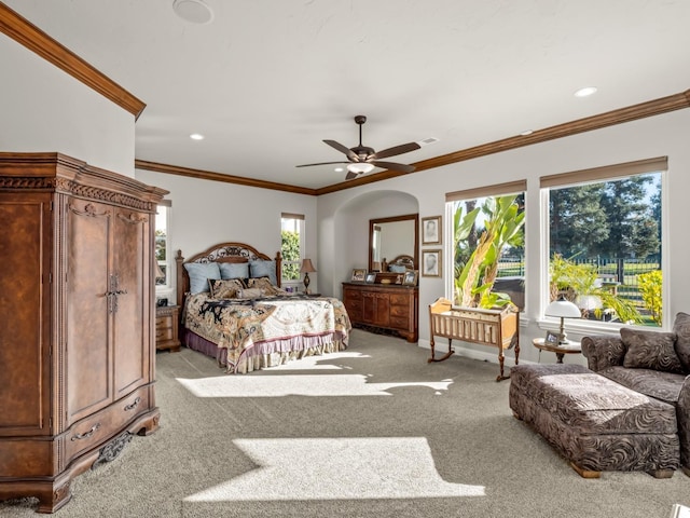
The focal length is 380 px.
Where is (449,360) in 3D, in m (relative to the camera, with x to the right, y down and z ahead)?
(1.34, 1.31, 4.87)

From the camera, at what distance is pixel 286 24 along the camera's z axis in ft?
7.54

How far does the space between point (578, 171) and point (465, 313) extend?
6.69ft

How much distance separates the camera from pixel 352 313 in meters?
7.04

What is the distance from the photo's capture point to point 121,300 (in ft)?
8.35

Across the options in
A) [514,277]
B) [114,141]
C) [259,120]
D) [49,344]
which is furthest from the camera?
[514,277]

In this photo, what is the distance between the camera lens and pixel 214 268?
6.08 metres

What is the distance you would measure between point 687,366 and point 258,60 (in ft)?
12.7

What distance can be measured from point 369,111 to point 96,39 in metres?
2.20

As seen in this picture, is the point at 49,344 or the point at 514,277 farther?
the point at 514,277

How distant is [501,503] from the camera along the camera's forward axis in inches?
79.4

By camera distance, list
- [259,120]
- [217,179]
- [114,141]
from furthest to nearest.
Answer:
[217,179]
[259,120]
[114,141]

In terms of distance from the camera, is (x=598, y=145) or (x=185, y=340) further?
(x=185, y=340)

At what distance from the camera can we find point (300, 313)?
4988 mm

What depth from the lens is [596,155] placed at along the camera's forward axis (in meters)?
3.91

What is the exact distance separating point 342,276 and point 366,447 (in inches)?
197

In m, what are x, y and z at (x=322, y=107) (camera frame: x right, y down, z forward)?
(-0.21, -1.42, 3.53)

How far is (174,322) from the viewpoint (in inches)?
211

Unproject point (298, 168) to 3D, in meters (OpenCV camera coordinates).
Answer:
(-0.73, -1.41, 5.91)

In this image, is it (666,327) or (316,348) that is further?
(316,348)

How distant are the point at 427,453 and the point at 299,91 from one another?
9.73 feet

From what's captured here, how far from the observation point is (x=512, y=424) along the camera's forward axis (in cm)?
296

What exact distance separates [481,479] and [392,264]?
191 inches
